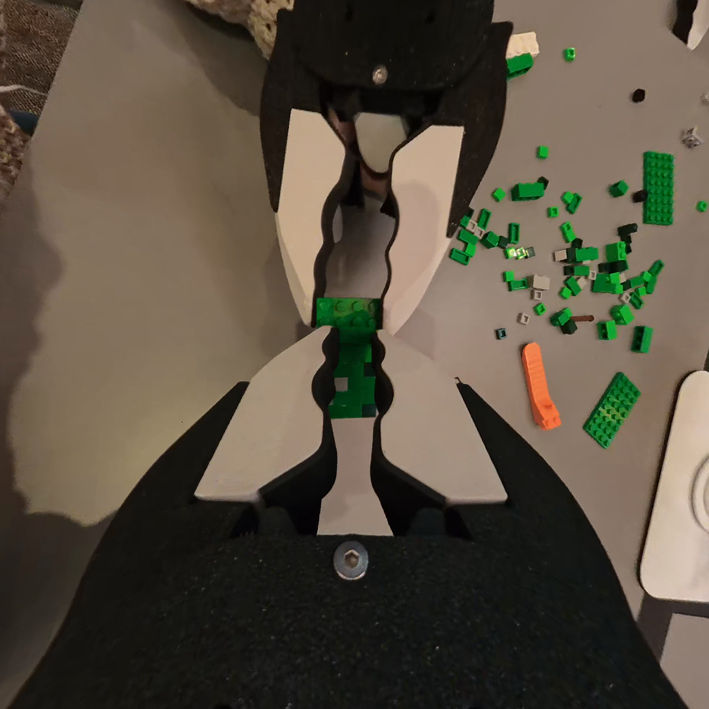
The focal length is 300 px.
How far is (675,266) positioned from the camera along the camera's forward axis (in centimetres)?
28.8

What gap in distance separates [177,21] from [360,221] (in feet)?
0.518

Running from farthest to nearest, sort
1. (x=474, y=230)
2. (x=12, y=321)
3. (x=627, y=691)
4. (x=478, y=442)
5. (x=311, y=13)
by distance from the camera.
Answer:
1. (x=474, y=230)
2. (x=12, y=321)
3. (x=311, y=13)
4. (x=478, y=442)
5. (x=627, y=691)

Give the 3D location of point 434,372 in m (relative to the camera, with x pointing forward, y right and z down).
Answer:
(0.099, 0.027, 0.006)

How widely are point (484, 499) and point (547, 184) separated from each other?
28.1 centimetres

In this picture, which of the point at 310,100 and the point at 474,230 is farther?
the point at 474,230

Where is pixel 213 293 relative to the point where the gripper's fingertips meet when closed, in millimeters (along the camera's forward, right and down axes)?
(47, -91, -30)

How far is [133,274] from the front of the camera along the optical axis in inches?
7.06

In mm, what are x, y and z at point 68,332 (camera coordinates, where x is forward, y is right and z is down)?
(172, -165, -13)

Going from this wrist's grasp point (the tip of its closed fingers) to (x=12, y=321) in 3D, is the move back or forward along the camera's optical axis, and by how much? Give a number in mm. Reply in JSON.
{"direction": "forward", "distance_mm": 22}

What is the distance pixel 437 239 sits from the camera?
127mm

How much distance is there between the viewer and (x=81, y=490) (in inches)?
6.91

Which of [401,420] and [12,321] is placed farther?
[12,321]

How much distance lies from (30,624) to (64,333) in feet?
0.553

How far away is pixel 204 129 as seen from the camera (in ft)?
0.611

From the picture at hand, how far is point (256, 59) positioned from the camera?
193 mm

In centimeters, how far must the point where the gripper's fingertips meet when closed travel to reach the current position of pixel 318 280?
3.1

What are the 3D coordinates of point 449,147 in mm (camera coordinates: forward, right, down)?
(117, 37, -82)

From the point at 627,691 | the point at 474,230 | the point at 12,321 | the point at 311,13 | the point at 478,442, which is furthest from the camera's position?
the point at 474,230

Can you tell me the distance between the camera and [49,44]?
0.594 metres

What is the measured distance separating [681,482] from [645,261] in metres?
0.219

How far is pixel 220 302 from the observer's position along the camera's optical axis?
7.55 inches

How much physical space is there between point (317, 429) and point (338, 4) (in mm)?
150

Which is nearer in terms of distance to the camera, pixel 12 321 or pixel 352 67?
pixel 352 67

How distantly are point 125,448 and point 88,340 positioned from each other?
0.068 meters

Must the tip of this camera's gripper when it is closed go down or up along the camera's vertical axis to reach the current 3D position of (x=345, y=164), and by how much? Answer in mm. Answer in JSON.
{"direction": "up", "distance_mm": 70}

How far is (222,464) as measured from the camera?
0.069m
